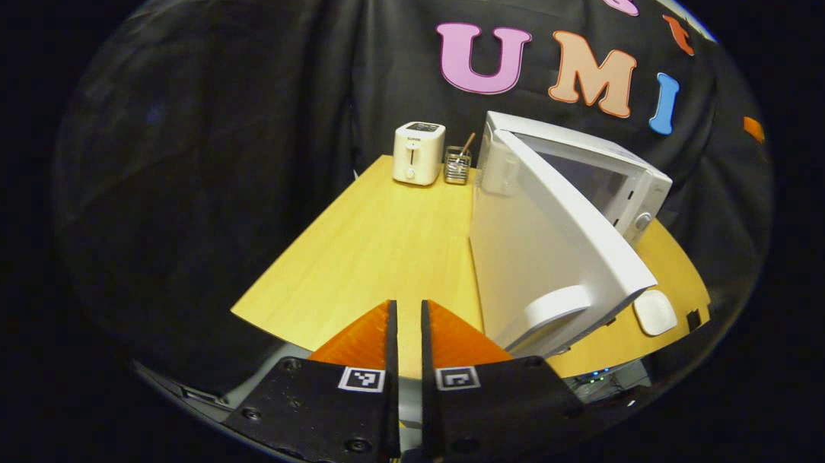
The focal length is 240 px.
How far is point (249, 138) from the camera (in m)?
0.473
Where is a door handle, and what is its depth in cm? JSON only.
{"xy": [550, 304], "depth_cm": 11.9}
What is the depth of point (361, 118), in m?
0.817
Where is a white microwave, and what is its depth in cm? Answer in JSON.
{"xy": [606, 178], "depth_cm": 38.8}
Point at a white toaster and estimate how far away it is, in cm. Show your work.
Position in the image: (418, 151)
Opposite edges: (393, 150), (442, 156)
Span in pixels = sqrt((442 - 393)**2 + (156 - 150)**2) = 49 px
Physical span ~ 13.4 cm
Distance = focal length * physical span / span in pixels = 240 * 13.4 / 49 = 65.6 cm
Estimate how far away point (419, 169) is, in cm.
64.1
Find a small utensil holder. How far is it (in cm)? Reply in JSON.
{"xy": [457, 165], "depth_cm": 71.2}
